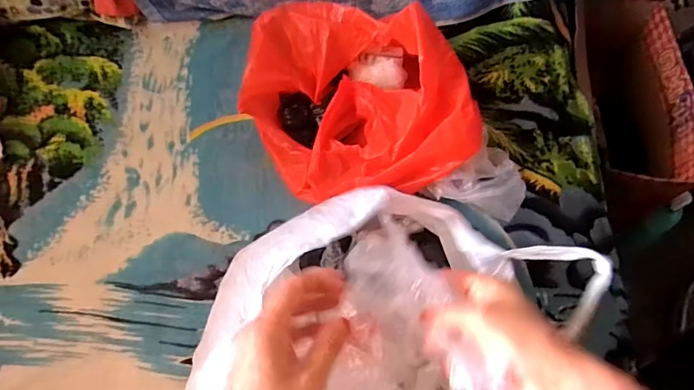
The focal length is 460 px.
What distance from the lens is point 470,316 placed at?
0.338m

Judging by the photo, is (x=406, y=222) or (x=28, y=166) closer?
(x=406, y=222)

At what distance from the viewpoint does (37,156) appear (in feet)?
2.212

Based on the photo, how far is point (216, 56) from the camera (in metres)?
0.716

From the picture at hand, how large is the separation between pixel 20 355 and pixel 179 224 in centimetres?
23.4

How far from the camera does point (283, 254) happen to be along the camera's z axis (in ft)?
1.269

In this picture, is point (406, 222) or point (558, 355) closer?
point (558, 355)

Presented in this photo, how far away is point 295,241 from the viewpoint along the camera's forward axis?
1.281 feet

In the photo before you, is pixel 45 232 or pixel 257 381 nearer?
pixel 257 381

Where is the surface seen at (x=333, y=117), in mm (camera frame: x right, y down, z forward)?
(-18, -100, 592)

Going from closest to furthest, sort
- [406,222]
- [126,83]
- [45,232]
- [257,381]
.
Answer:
[257,381] → [406,222] → [45,232] → [126,83]

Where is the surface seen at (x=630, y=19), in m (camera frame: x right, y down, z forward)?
(0.521, -0.323, 0.842)

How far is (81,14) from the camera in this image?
702mm

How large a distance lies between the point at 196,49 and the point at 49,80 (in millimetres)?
228

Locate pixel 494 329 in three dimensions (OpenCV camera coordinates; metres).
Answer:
(0.105, 0.096, 0.328)

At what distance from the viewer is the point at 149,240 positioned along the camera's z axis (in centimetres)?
61.7

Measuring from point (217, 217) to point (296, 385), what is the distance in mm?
381

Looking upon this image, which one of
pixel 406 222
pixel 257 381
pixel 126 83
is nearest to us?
pixel 257 381

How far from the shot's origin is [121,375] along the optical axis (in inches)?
21.61

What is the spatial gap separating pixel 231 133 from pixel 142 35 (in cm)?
23.2

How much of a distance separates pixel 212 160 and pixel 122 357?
0.276 meters

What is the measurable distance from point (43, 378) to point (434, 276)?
0.482 m

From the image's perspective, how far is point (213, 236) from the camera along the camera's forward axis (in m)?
0.621
